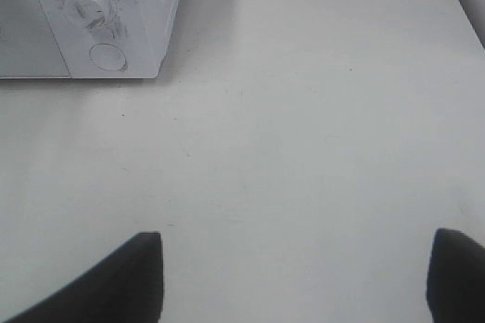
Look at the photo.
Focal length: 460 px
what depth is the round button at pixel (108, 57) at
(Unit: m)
It's about 0.490 m away.
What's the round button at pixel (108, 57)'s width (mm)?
I'd estimate 35 mm.
